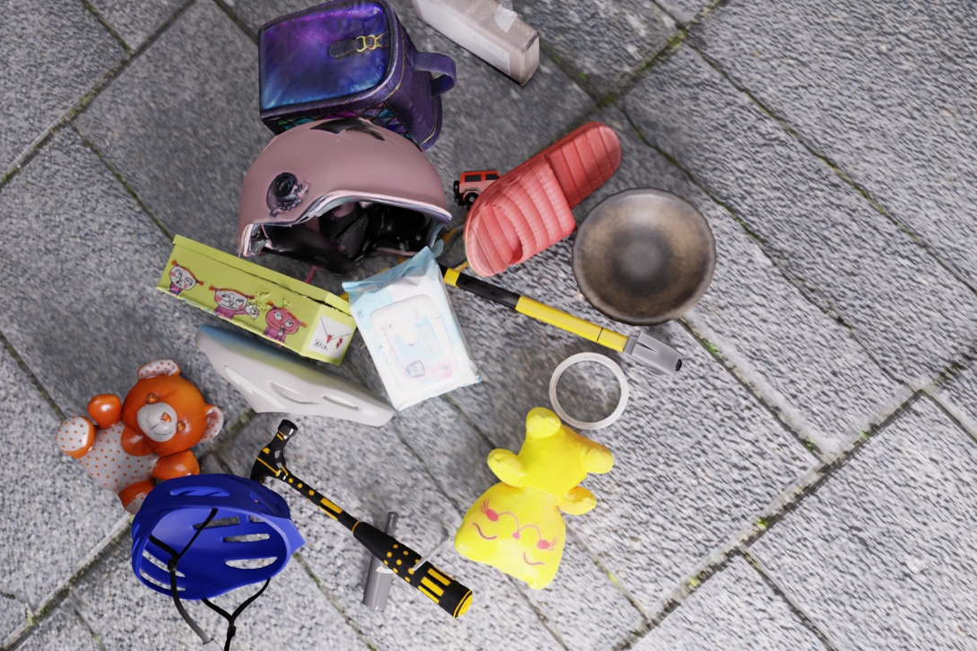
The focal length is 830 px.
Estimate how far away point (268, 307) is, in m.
0.97
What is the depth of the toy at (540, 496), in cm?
95.8
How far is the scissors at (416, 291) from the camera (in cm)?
104.5
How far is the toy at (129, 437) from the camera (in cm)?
103.8
